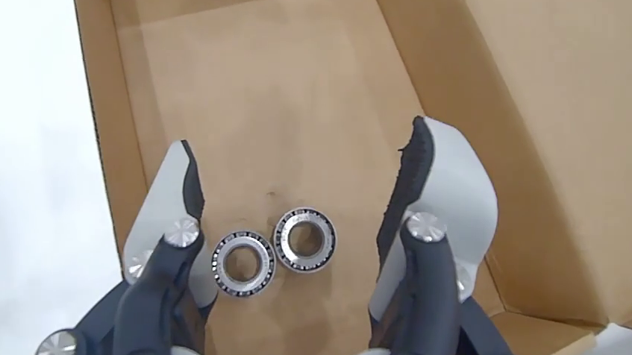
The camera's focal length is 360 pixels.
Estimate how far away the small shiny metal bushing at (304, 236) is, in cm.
20.8
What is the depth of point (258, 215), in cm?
22.5
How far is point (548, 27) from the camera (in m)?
0.195
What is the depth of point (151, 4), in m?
0.260
